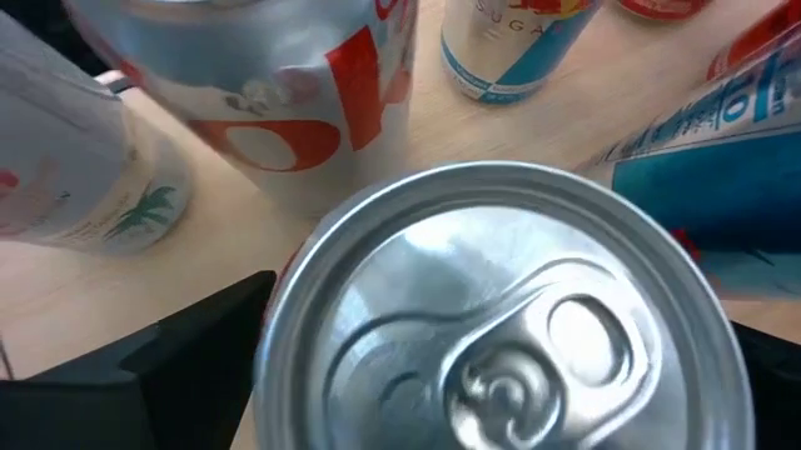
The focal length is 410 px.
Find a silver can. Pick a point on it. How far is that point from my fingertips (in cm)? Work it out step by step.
Where the fingertips would meet: pixel (437, 292), depth ≈ 10.9 cm
Silver can: pixel (501, 314), depth ≈ 5.9 cm
Forward = object depth − fingertip depth = 5.9 − 10.9 = -5.0 cm
Right of the fingertips ≈ 0.4 cm
Down from the fingertips ≈ -0.5 cm
Distance = √(forward² + right² + down²) = √((-5.0)² + 0.4² + (-0.5)²) = 5.0 cm
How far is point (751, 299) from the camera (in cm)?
8.8
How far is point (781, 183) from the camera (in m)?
0.065
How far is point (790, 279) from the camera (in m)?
0.073
